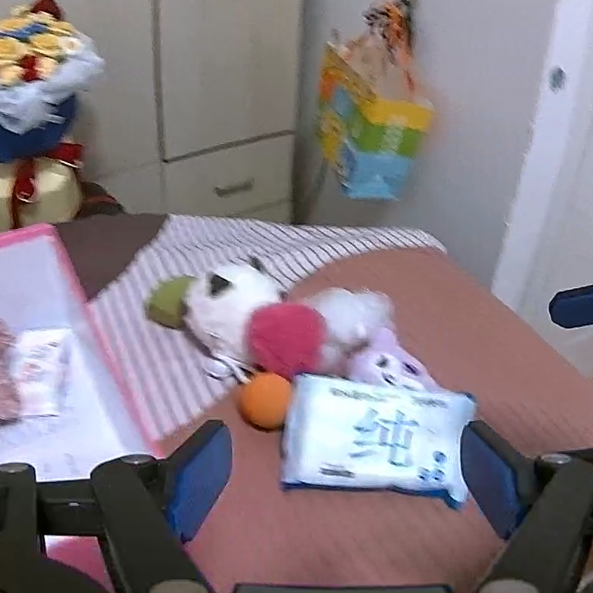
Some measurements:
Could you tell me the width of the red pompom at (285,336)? It measures about 2.2 inches.
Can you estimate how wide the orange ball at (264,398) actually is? 1.5 inches, roughly.
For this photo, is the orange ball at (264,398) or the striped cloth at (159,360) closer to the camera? The orange ball is in front.
